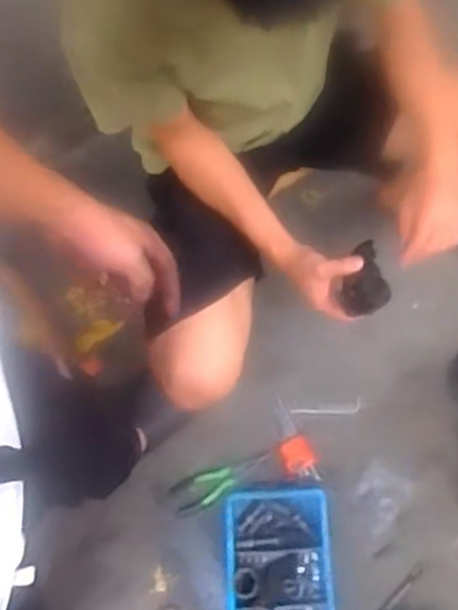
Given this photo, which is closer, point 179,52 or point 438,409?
point 179,52

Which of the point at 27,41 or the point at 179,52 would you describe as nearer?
the point at 179,52

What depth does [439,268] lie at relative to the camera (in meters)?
1.45

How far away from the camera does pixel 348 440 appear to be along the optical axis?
1367 millimetres

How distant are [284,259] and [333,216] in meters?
0.45

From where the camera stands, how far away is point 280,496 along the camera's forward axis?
132.5 cm

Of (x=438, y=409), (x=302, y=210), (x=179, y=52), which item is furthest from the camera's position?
(x=302, y=210)

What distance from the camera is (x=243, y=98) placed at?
41.80 inches

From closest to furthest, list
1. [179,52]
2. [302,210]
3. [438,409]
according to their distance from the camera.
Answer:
[179,52] < [438,409] < [302,210]

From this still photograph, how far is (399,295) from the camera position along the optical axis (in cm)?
141.6

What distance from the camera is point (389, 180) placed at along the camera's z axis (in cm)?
136.6

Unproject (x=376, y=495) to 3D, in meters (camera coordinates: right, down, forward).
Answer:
(0.266, 0.325, 1.361)

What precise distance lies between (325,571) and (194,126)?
30.10 inches

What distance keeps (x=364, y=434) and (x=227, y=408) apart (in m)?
0.25

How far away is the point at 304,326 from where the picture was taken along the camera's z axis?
55.82 inches

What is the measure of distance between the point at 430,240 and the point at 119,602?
2.673 ft

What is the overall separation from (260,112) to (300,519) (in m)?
0.69

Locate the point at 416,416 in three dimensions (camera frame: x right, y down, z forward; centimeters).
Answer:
(34.1, 19.2, 135.1)

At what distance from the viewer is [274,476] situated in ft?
4.46

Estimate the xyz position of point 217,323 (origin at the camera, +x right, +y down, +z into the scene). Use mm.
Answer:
(-14, 21, 1077)

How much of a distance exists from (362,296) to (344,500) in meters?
0.48

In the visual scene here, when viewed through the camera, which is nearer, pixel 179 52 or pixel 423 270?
pixel 179 52

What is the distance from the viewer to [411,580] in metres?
1.33
